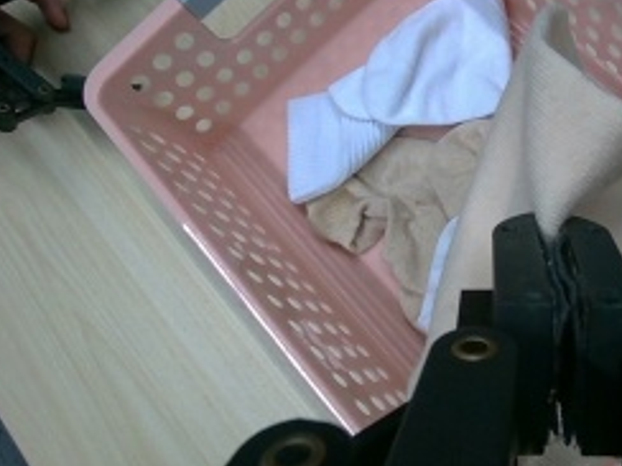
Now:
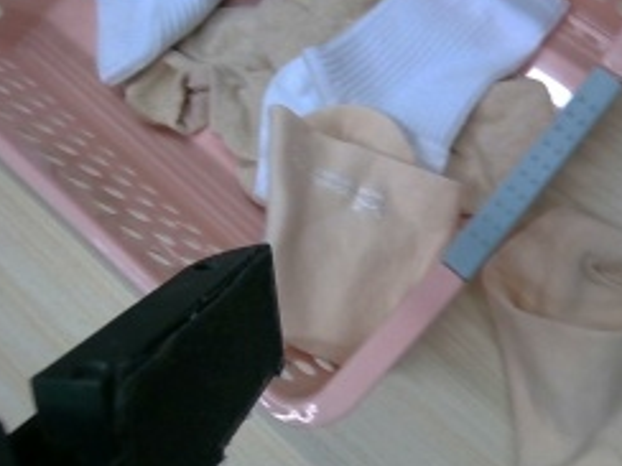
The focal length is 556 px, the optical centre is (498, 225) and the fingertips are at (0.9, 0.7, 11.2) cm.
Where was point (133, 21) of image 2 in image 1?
[320, 146]
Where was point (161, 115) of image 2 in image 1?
[338, 235]
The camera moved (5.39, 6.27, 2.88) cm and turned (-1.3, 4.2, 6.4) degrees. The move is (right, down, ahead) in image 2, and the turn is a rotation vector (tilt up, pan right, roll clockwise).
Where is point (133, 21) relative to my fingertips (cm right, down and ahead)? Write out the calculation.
In image 1: (320, 146)
Lens distortion: small
Corrected for the turn = (320, 146) rotated by (1.3, -4.2, -6.4) degrees = (265, 154)
Disparity in y = 154 − 21 = 133 px
Pixels from centre = 154 − 225 = -71 px
Depth = (focal length × move down − pixels from centre × move ahead) / disparity = (556 × 6.27 − (-71) × 2.88) / 133 = (3486.12 − (-204.48)) / 133 = 3690.6 / 133 = 27.7 cm
Right of the camera ≈ -18.4 cm
Down from the camera ≈ -10.3 cm
From the fingertips = (right, down, depth) − fingertips = (-18.4, -10.3, 27.7) − (0.9, 0.7, 11.2) = (-19.3, -11.0, 16.5) cm
Between the fingers? no
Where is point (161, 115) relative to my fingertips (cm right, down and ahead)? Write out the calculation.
In image 1: (338, 235)
Lens distortion: small
Corrected for the turn = (338, 235) rotated by (1.3, -4.2, -6.4) degrees = (294, 243)
Disparity in x = 294 − 161 = 133 px
Pixels from centre = 294 − 498 = -204 px
Depth = (focal length × move right − pixels from centre × move ahead) / disparity = (556 × 5.39 − (-204) × 2.88) / 133 = (2996.84 − (-587.52)) / 133 = 3584.36 / 133 = 27.0 cm
Right of the camera = (x − centre x) × depth / focal length = (161 − 498) × 27.0 / 556 = -16.4 cm
Down from the camera = (y − centre y) × depth / focal length = (115 − 225) × 27.0 / 556 = -5.3 cm
From the fingertips = (right, down, depth) − fingertips = (-16.4, -5.3, 27.0) − (0.9, 0.7, 11.2) = (-17.3, -6.0, 15.8) cm
Between the fingers? no
